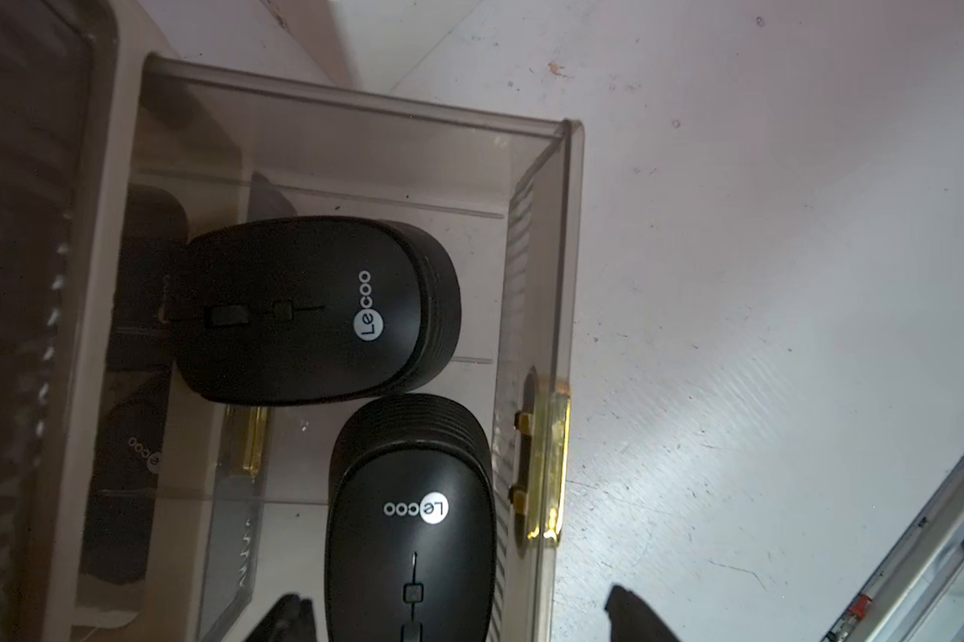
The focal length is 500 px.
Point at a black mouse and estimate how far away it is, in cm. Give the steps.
Position in the image: (317, 311)
Endpoints: (309, 217), (320, 401)
Span in pixels = sqrt((320 - 309)^2 + (401 - 217)^2) = 184 px
Real span ≈ 5.6 cm
Distance from the camera = focal length * real span / span in pixels = 500 * 5.6 / 184 = 15.2 cm
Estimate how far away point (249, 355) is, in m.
0.16
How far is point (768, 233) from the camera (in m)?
0.29
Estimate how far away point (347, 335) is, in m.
0.16
